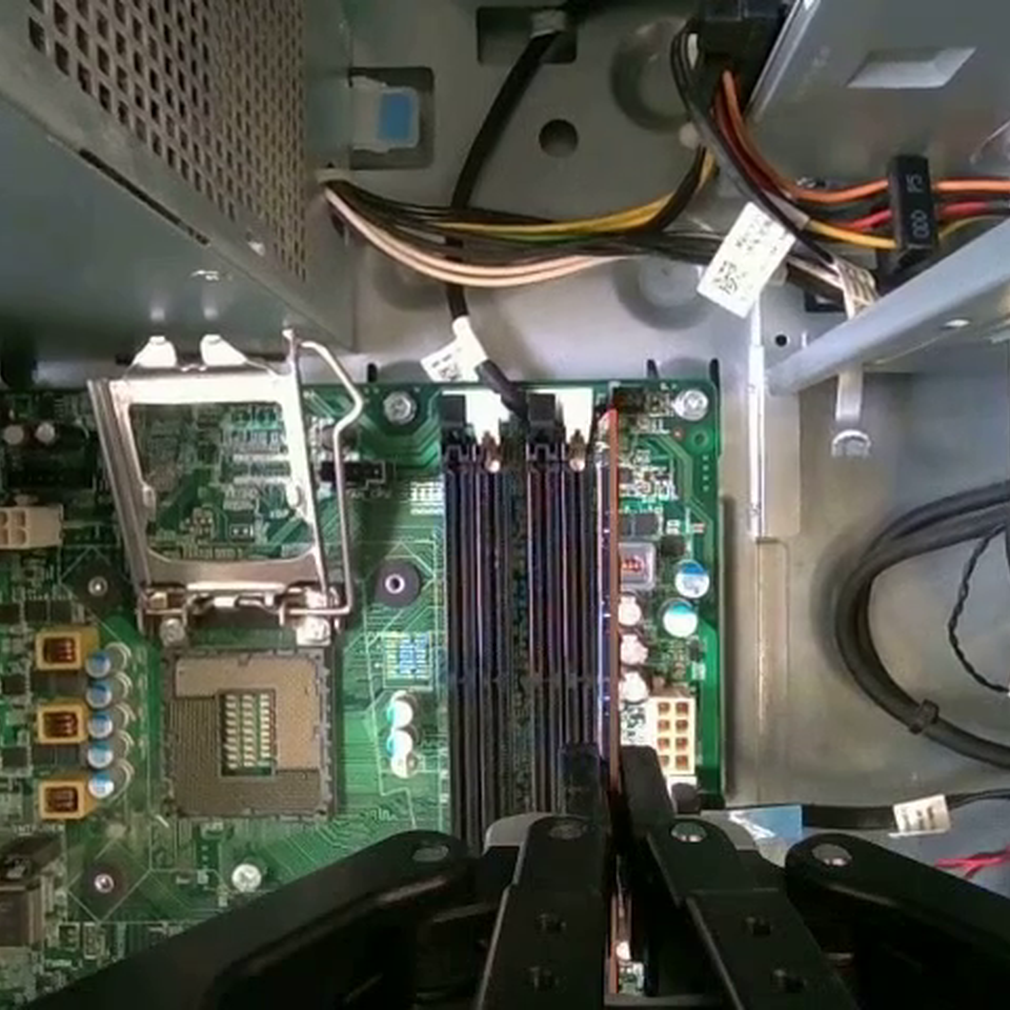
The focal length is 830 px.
Ignore everything else; how wide is the processor socket at (x=247, y=729) in centimetres? No need to be exact. Return JSON. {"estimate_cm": 4}
What distance is there between the motherboard at (x=5, y=632) and the processor socket at (x=247, y=729) in centimetres? No need to be exact. Return JSON. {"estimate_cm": 7}
